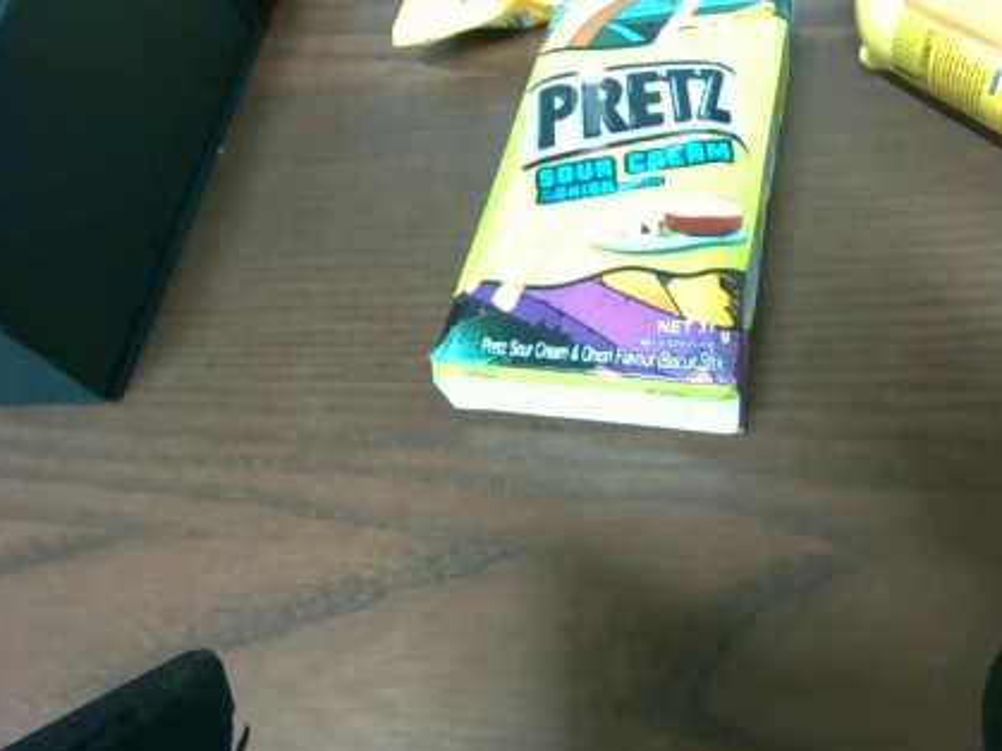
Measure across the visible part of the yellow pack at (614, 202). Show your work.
Physical size ≈ 7.3 cm
Edges: (493, 187), (764, 222)
Apparent size = √((764 − 493)² + (222 − 187)²) = 273 px
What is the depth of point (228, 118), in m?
0.288
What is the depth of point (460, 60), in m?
0.285
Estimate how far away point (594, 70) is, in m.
0.228
